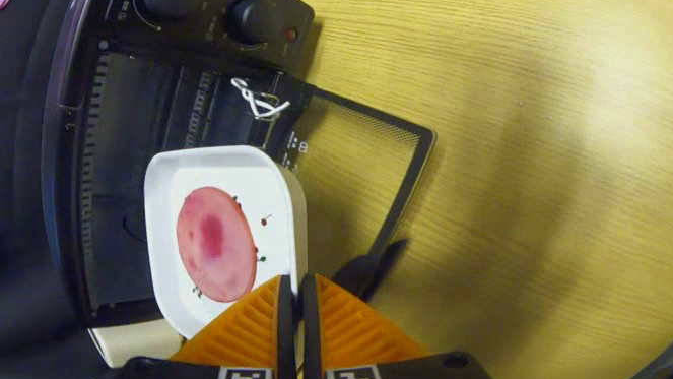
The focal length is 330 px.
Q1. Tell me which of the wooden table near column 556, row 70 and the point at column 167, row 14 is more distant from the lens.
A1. The wooden table near column 556, row 70, it's more distant.

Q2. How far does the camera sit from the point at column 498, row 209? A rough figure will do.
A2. 21 cm.

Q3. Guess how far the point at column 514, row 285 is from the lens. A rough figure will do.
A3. Estimated at 20 cm.

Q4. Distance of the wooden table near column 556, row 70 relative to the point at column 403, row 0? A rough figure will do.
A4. It comes to 14 cm.

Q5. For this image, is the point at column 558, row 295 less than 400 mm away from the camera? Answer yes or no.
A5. yes

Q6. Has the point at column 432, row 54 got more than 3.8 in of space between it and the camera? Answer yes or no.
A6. yes

